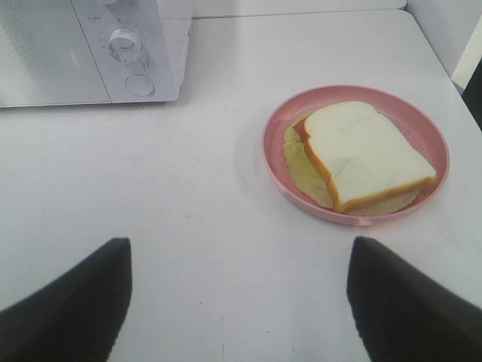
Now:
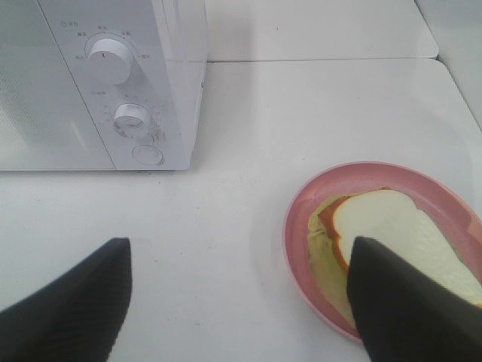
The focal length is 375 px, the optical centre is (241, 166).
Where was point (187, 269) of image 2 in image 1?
[179, 178]
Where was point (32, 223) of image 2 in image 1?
[37, 149]
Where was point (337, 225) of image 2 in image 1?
[308, 128]
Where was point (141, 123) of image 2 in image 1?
[132, 45]
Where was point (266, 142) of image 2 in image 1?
[247, 80]
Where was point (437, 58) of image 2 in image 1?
[405, 9]
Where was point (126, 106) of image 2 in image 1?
[119, 31]
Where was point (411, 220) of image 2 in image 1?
[372, 121]
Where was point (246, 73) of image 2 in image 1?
[229, 26]
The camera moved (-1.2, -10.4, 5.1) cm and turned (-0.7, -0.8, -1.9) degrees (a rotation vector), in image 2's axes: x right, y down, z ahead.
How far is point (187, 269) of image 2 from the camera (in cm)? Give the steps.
Same point in image 1: (179, 178)
Lens distortion: small
Without the rotation = (179, 178) rotated by (0.7, 0.8, 1.9) degrees = (184, 171)
Parallax in y = 171 - 269 = -98 px
Pixels from centre = 171 - 166 = 5 px
Depth = (focal length * move down - pixels from centre * move ahead) / parallax = (375 * (-10.4) - 5 * 5.1) / (-98) = (-3900 - 25.5) / (-98) = -3925.5 / (-98) = 40.1 cm
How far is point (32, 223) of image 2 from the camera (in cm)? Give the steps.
Same point in image 1: (37, 149)
Lens distortion: small
Without the rotation = (37, 149) rotated by (0.7, 0.8, 1.9) degrees = (44, 138)
Parallax in y = 138 - 223 = -85 px
Pixels from centre = 138 - 166 = -28 px
Depth = (focal length * move down - pixels from centre * move ahead) / parallax = (375 * (-10.4) - (-28) * 5.1) / (-85) = (-3900 - (-142.8)) / (-85) = -3757.2 / (-85) = 44.2 cm
